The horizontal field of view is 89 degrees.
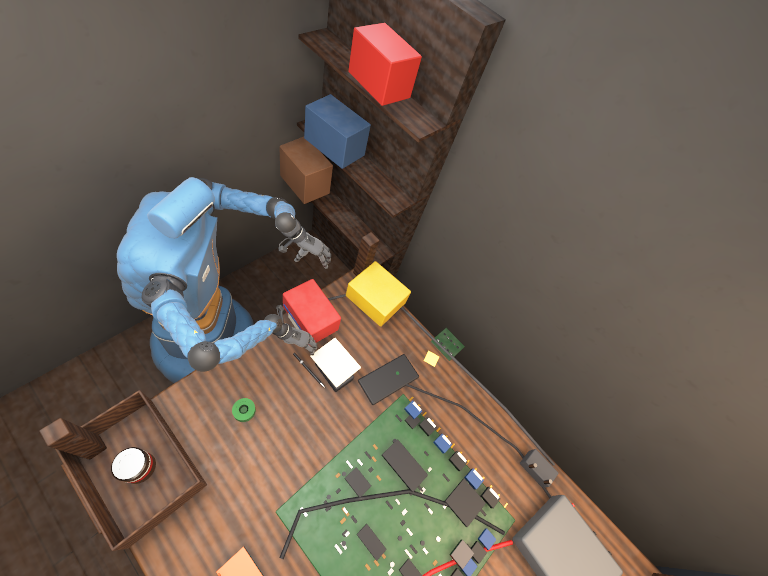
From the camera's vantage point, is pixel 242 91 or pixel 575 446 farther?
pixel 575 446

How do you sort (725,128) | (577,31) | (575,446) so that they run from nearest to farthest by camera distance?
(725,128)
(577,31)
(575,446)

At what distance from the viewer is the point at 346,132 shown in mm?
1698

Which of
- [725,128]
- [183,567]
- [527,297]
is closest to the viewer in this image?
[725,128]

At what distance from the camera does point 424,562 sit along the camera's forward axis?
141.5 cm

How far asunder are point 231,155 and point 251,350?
984 millimetres

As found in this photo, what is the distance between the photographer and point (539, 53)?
1.304 m

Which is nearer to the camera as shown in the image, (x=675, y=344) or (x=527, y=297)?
(x=675, y=344)

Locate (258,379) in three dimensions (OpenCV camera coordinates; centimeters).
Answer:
(-52.8, 38.5, 163.3)

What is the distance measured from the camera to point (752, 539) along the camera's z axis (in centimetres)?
168.2

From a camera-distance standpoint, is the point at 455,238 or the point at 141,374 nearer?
the point at 455,238

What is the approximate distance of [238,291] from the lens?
2.625m

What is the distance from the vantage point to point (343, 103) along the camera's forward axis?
6.486 feet

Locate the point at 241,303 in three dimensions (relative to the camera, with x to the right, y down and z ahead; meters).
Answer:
(-0.948, 0.103, 2.586)

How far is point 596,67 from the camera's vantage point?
1.206 m

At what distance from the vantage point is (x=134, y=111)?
146.6cm

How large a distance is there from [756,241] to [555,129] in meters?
0.692

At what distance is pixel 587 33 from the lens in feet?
3.865

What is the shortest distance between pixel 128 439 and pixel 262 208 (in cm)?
100.4

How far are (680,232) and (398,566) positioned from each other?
150.1cm

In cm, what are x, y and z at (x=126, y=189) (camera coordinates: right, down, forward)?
(-111.1, -42.5, 167.7)

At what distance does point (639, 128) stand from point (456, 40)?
26.56 inches

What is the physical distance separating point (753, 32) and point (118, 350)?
2.958 metres
